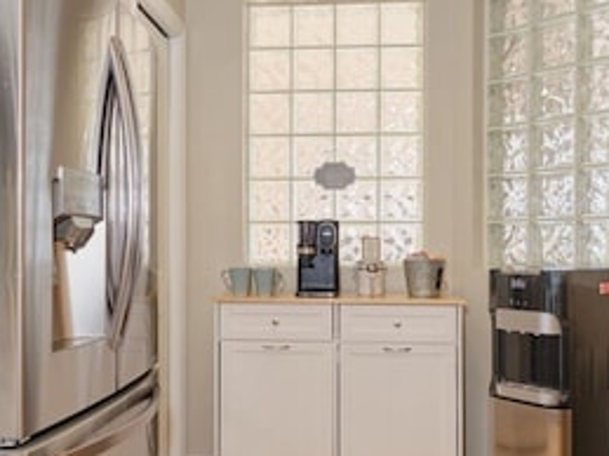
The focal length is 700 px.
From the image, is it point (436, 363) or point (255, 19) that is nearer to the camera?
point (436, 363)

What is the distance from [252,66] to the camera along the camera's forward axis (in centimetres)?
352

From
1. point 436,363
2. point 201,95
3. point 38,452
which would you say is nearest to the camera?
point 38,452

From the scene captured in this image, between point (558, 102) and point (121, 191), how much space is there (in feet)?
6.66

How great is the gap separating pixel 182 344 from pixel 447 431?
1.30m

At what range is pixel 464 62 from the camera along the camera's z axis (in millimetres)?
3299

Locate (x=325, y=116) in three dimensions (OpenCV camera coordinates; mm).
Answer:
(105, -564, 3509)

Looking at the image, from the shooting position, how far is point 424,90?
341 centimetres

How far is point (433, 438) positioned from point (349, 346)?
0.50 meters

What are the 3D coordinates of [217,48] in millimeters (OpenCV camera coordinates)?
(-435, -897, 3460)

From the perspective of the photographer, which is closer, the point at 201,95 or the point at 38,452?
the point at 38,452

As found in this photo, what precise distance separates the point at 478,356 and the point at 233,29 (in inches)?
77.5

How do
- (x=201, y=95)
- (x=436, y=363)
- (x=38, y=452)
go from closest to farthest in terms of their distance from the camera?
(x=38, y=452) < (x=436, y=363) < (x=201, y=95)

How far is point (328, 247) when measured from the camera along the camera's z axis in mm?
3107

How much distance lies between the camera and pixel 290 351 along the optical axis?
294 cm

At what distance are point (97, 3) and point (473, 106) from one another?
6.72ft

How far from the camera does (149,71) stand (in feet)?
6.95

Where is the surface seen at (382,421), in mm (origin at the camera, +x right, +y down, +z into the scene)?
(317, 794, 2888)

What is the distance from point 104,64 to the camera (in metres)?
1.71

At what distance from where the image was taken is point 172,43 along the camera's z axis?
11.1 feet

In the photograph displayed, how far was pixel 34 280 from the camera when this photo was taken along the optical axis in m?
1.43

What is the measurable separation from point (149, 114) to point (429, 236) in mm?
1732
